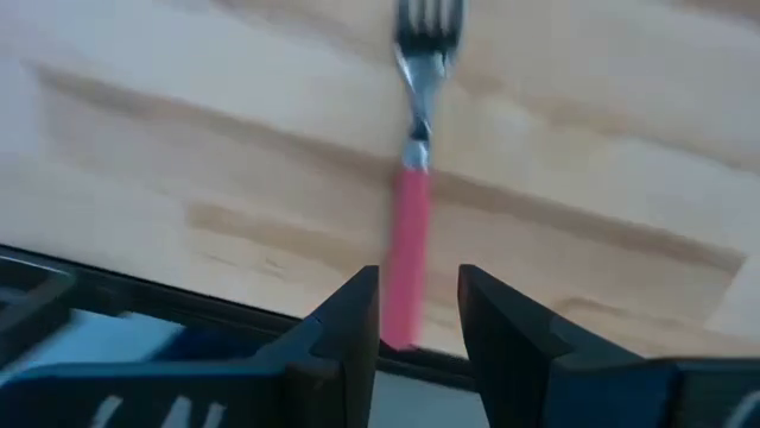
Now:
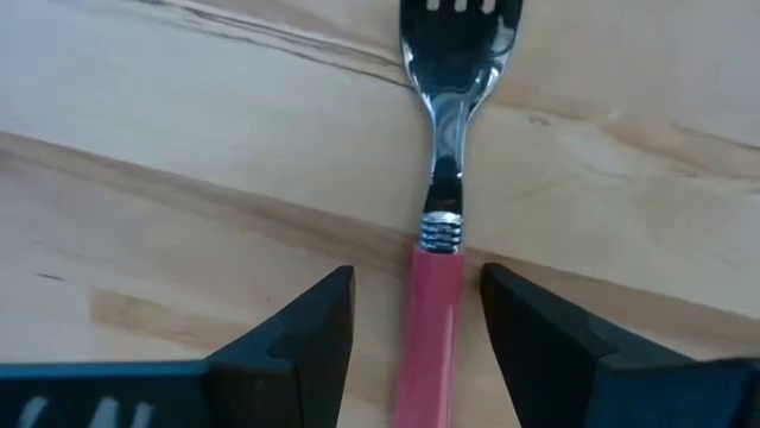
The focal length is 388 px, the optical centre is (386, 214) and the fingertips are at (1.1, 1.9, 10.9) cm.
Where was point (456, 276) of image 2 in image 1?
[427, 194]
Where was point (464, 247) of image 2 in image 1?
[431, 172]
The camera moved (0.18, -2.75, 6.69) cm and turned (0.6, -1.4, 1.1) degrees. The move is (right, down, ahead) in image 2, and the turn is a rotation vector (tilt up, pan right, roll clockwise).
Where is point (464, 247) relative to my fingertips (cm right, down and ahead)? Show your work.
In image 1: (431, 172)
Lens distortion: small
With the camera's turn undone = (431, 172) rotated by (-0.6, 1.4, -1.1) degrees = (440, 175)
Shift in y = 175 − 247 = -72 px
Pixels from centre = 175 − 214 = -39 px
Depth = (focal length × move down − pixels from centre × move ahead) / shift = (388 × (-2.75) − (-39) × 6.69) / (-72) = (-1067 − (-260.91)) / (-72) = -806.09 / (-72) = 11.2 cm
Right of the camera = (x − centre x) × depth / focal length = (464 − 386) × 11.2 / 388 = 2.3 cm
Down from the camera = (y − centre y) × depth / focal length = (247 − 214) × 11.2 / 388 = 1.0 cm
From the fingertips = (right, down, depth) − fingertips = (2.3, 1.0, 11.2) − (1.1, 1.9, 10.9) = (1.2, -0.9, 0.3) cm
Between the fingers? maybe
